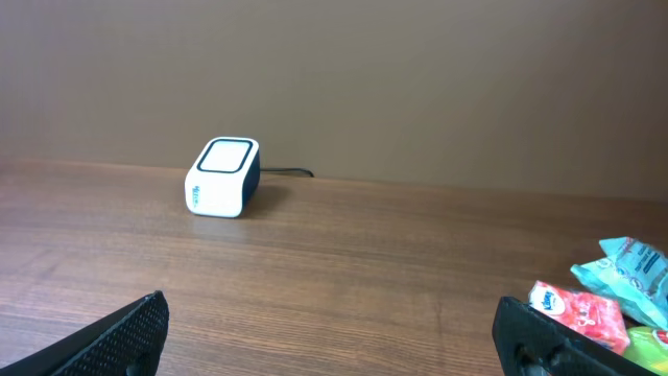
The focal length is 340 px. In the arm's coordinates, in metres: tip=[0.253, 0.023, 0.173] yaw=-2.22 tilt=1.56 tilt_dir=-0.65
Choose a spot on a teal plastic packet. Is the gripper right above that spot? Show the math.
Teal plastic packet: at (622, 277)
Going straight down, the gripper lands: below the image
Gap right in the image ~ 0.287 m
Gap up in the image ~ 0.191 m
Image right, in the arm's axes = (cos(yaw), sin(yaw)) = (cos(-2.22), sin(-2.22)) = (-0.605, -0.797)
Image up, in the arm's axes = (-sin(yaw), cos(yaw)) = (0.797, -0.605)
Move = gap right * image right + gap up * image up = 0.287 * (-0.605, -0.797) + 0.191 * (0.797, -0.605) = (-0.021, -0.344) m
Target = tip + move = (0.253, 0.023) + (-0.021, -0.344) = (0.232, -0.321) m
Distance to move = sqrt((-0.021)**2 + (-0.344)**2) = 0.345 m
Lined up (within 0.02 m)? 0.345 >= 0.02, so no
